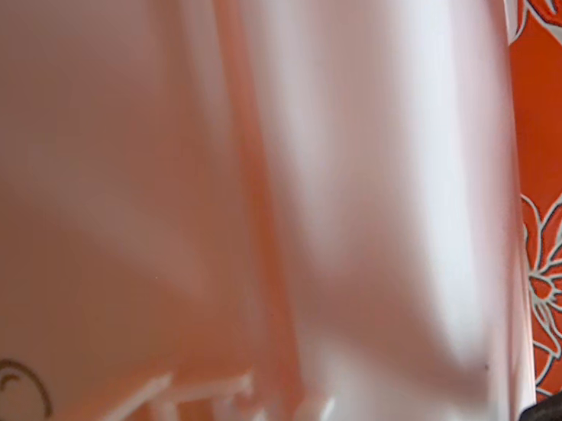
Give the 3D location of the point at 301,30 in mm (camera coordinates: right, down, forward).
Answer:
(3, -21, 64)

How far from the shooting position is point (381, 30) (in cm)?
6.3

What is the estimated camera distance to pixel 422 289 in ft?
0.25

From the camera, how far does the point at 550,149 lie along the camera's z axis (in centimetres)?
68.2

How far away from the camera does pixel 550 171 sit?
0.69m

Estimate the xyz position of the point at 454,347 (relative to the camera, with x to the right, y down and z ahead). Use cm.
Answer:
(2.9, 2.2, 8.2)

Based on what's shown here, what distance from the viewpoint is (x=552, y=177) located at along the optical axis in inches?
26.95

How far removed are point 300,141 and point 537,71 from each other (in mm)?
738

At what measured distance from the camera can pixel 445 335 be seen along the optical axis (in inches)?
3.17

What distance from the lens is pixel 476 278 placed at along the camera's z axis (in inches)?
3.35

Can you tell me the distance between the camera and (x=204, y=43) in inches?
2.76

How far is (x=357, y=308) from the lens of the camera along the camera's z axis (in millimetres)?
79

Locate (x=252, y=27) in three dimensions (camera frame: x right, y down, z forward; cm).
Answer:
(-0.3, -2.1, 6.6)
